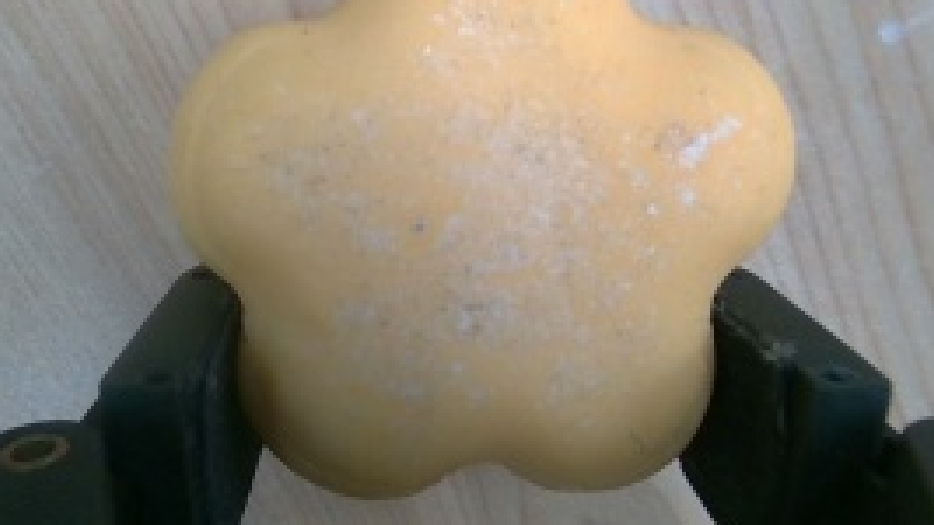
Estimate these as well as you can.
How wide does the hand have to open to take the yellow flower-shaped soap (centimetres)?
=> About 6.1 cm, judging by the image.
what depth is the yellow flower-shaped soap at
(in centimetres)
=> About 7.1 cm.
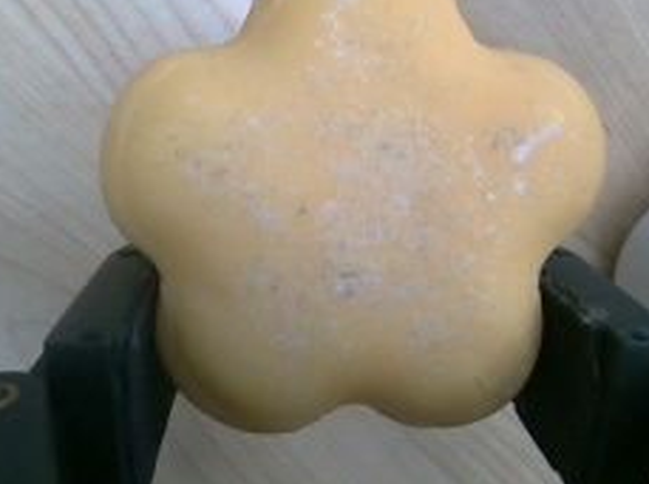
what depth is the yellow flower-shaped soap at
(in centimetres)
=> About 7.2 cm.
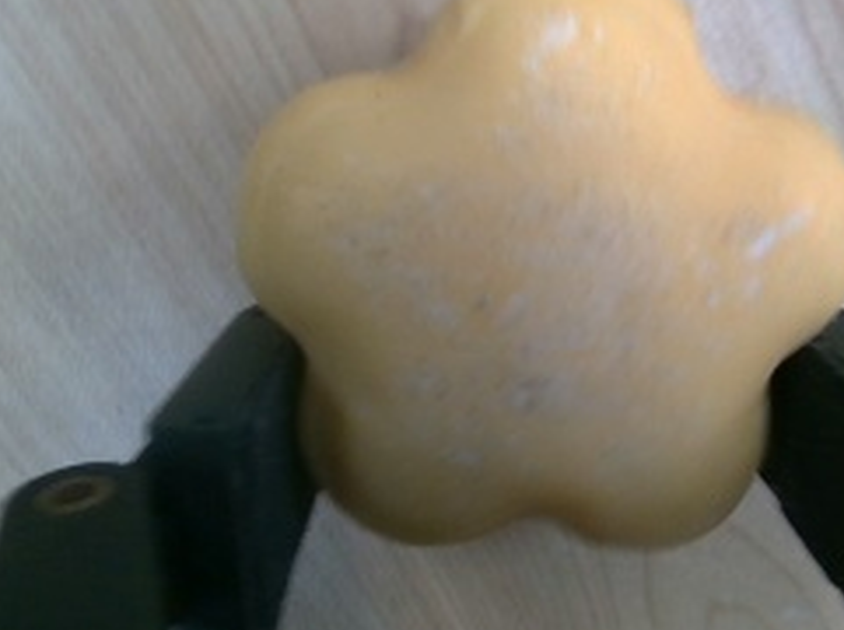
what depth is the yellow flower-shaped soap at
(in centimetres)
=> About 7.1 cm.
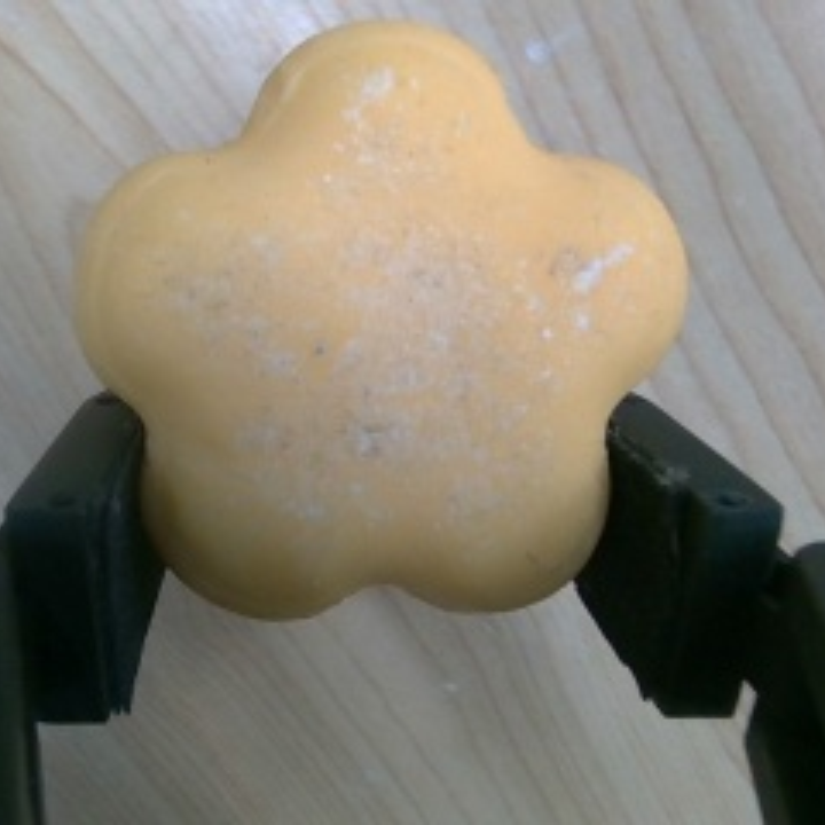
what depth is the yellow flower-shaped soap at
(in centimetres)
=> About 7.1 cm.
